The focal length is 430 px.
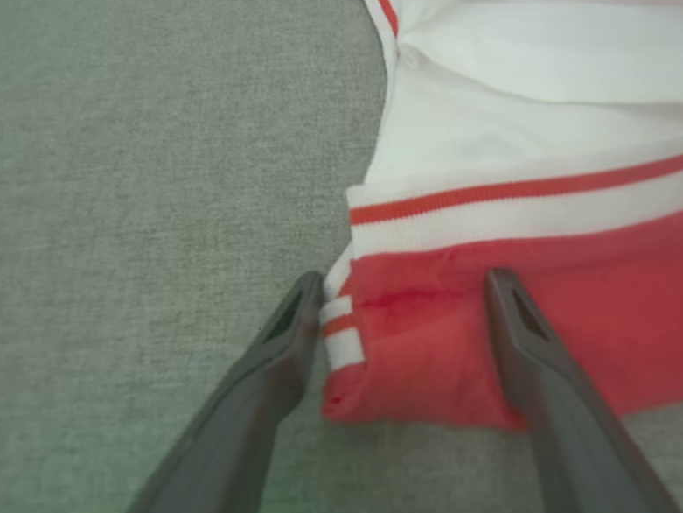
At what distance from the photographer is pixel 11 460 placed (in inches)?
3.91

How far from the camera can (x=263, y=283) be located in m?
0.105

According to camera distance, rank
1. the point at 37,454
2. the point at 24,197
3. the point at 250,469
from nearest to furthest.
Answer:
the point at 250,469
the point at 37,454
the point at 24,197

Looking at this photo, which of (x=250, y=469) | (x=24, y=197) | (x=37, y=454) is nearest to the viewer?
(x=250, y=469)

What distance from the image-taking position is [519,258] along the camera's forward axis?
99mm

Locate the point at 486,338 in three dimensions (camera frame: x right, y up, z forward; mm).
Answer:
(33, -19, 92)

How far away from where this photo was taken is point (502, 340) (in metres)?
0.083

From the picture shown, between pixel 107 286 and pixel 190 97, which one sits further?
pixel 190 97

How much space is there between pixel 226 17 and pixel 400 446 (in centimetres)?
14.3

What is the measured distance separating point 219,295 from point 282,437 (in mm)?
37

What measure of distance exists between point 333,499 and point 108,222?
3.53 inches

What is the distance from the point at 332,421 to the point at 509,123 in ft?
0.302

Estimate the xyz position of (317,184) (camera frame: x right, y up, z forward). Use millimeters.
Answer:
(-6, 19, 113)

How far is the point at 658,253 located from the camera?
0.094 metres

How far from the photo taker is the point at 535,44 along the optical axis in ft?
0.412

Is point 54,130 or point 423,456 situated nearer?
point 423,456

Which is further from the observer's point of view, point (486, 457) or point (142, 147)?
point (142, 147)

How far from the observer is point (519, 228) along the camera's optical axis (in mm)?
100

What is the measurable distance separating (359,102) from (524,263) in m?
0.065

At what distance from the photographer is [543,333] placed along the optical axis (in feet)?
0.255

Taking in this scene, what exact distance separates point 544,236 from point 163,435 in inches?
3.89

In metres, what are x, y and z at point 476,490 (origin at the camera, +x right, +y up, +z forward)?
(0.027, -0.048, 0.081)

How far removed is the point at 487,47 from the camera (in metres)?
0.126
